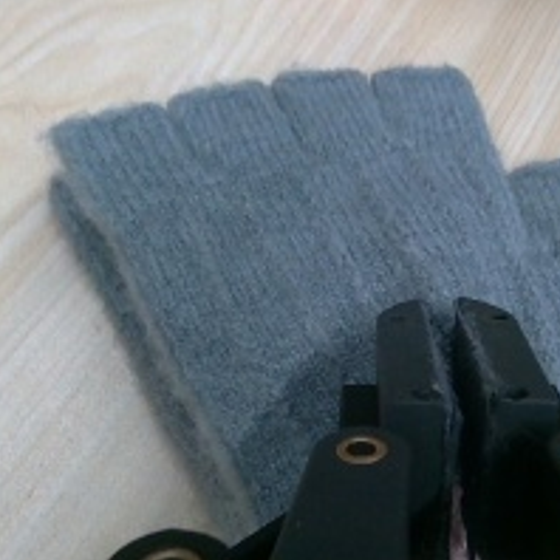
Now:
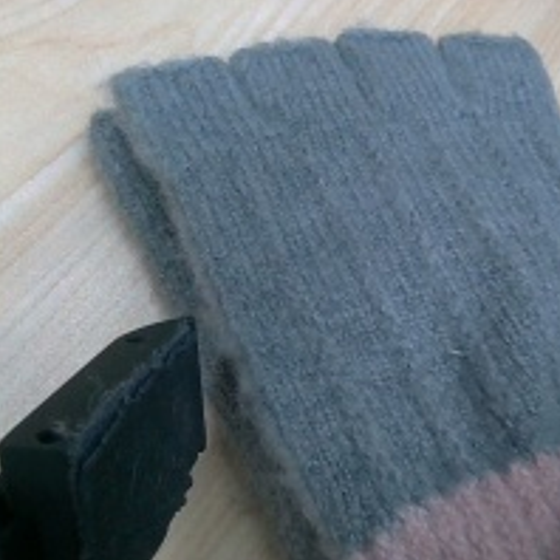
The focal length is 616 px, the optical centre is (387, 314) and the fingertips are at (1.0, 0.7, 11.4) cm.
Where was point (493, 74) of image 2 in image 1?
[423, 106]
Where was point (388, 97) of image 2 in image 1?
[321, 139]
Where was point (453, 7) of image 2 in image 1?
[392, 37]
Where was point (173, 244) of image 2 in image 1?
[126, 296]
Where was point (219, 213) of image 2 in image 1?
[165, 265]
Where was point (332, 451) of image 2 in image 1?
[282, 482]
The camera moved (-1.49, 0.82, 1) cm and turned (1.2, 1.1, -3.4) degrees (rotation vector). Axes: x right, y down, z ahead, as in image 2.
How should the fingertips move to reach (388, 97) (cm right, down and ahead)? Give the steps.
Same point in image 1: (321, 139)
Lens distortion: small
Without the rotation = (321, 139) rotated by (-1.2, -1.1, 3.4) degrees = (320, 149)
Shift in x = 320 - 388 = -68 px
Pixels from centre = 320 - 387 = -67 px
Depth = (focal length × move right - pixels from centre × move ahead) / shift = (616 × (-1.49) - (-67) × 1) / (-68) = (-917.84 - (-67)) / (-68) = -850.84 / (-68) = 12.5 cm
Right of the camera = (x - centre x) × depth / focal length = (388 - 387) × 12.5 / 616 = 0.0 cm
Down from the camera = (y - centre y) × depth / focal length = (97 - 314) × 12.5 / 616 = -4.4 cm
From the fingertips = (right, down, depth) - fingertips = (0.0, -4.4, 12.5) - (1.0, 0.7, 11.4) = (-1.0, -5.1, 1.1) cm
Between the fingers? no
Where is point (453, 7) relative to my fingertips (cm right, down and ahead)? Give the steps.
Same point in image 1: (392, 37)
Lens distortion: small
Without the rotation = (392, 37) rotated by (-1.2, -1.1, 3.4) degrees = (396, 53)
Shift in x = 396 - 453 = -57 px
Pixels from centre = 396 - 387 = 9 px
Depth = (focal length × move right - pixels from centre × move ahead) / shift = (616 × (-1.49) - 9 × 1) / (-57) = (-917.84 - 9) / (-57) = -926.84 / (-57) = 16.3 cm
Right of the camera = (x - centre x) × depth / focal length = (453 - 387) × 16.3 / 616 = 1.7 cm
Down from the camera = (y - centre y) × depth / focal length = (7 - 314) × 16.3 / 616 = -8.1 cm
From the fingertips = (right, down, depth) - fingertips = (1.7, -8.1, 16.3) - (1.0, 0.7, 11.4) = (0.7, -8.8, 4.9) cm
Between the fingers? no
